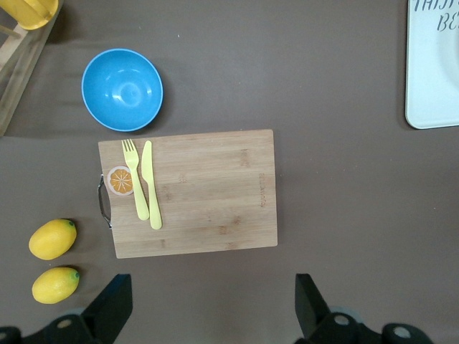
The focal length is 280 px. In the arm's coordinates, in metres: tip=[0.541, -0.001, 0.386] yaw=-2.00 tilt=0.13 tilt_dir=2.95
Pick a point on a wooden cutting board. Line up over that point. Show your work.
Wooden cutting board: at (216, 177)
Spot straight below the gripper: (220, 165)
Error right in the image ~ -0.007 m
Error up in the image ~ -0.022 m
Image right, in the arm's axes = (cos(yaw), sin(yaw)) = (cos(-2.00), sin(-2.00)) = (-0.416, -0.909)
Image up, in the arm's axes = (-sin(yaw), cos(yaw)) = (0.909, -0.416)
Move = error right * image right + error up * image up = -0.007 * (-0.416, -0.909) + (-0.022) * (0.909, -0.416) = (-0.017, 0.016) m
Target = tip + move = (0.541, -0.001) + (-0.017, 0.016) = (0.524, 0.015) m
Distance to move = sqrt((-0.017)**2 + 0.016**2) = 0.023 m
Already lined up (within 0.02 m)? 0.023 >= 0.02, so no
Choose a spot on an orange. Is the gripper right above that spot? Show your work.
Orange: at (120, 180)
Spot straight below the gripper: (220, 165)
Error right in the image ~ -0.190 m
Error up in the image ~ -0.024 m
Image right, in the arm's axes = (cos(yaw), sin(yaw)) = (cos(-2.00), sin(-2.00)) = (-0.416, -0.909)
Image up, in the arm's axes = (-sin(yaw), cos(yaw)) = (0.909, -0.416)
Move = error right * image right + error up * image up = -0.190 * (-0.416, -0.909) + (-0.024) * (0.909, -0.416) = (0.057, 0.183) m
Target = tip + move = (0.541, -0.001) + (0.057, 0.183) = (0.598, 0.182) m
Distance to move = sqrt(0.057**2 + 0.183**2) = 0.192 m
Lined up (within 0.02 m)? 0.192 >= 0.02, so no
